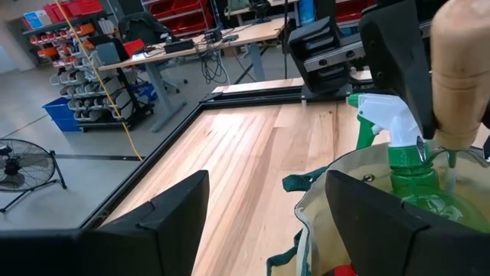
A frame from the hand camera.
For alignment with the green spray bottle located at column 405, row 156, the direction of travel is right.
Along where the gripper points, the separation between its tips and the green spray bottle located at column 405, row 156 is 85 mm.
